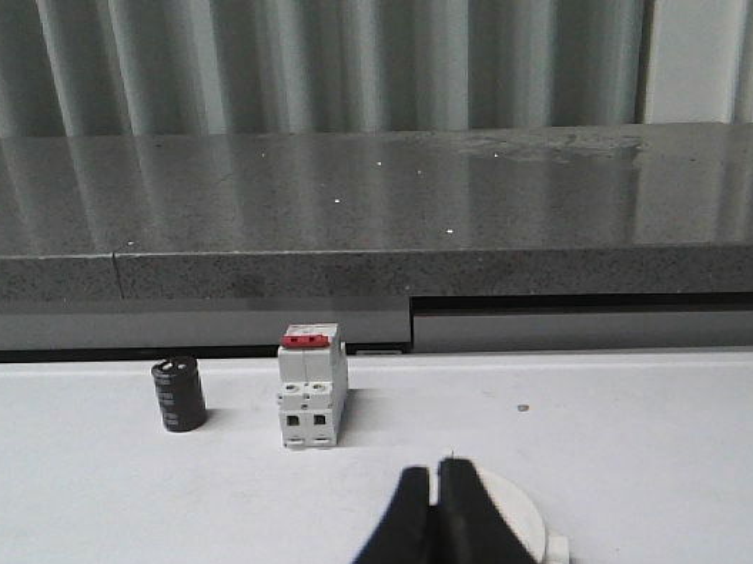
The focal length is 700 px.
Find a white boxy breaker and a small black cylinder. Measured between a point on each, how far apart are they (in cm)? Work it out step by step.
White boxy breaker: pixel (313, 386), depth ≈ 46.2 cm
Small black cylinder: pixel (178, 395), depth ≈ 48.7 cm
Difference in the image plane ≈ 9.7 cm
Depth difference = 48.7 − 46.2 = 2.5 cm
Straight-line distance = √(difference in the image plane² + depth difference²) = √(9.7² + 2.5²) = 10.0 cm
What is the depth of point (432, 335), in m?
0.599
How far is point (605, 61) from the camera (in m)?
1.014
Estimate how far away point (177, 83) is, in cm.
104.8
